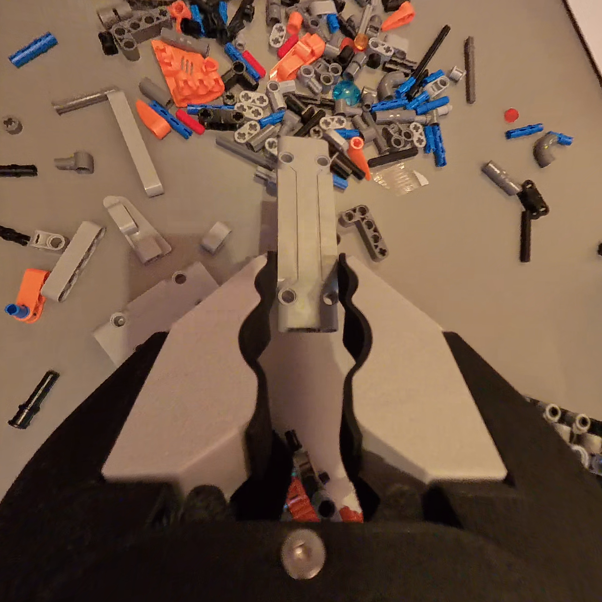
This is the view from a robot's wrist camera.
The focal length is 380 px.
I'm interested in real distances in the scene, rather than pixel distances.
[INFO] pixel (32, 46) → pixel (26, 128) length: 40 millimeters.
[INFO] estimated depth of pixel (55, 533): 56 millimeters.
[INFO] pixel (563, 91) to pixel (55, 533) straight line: 326 millimeters.
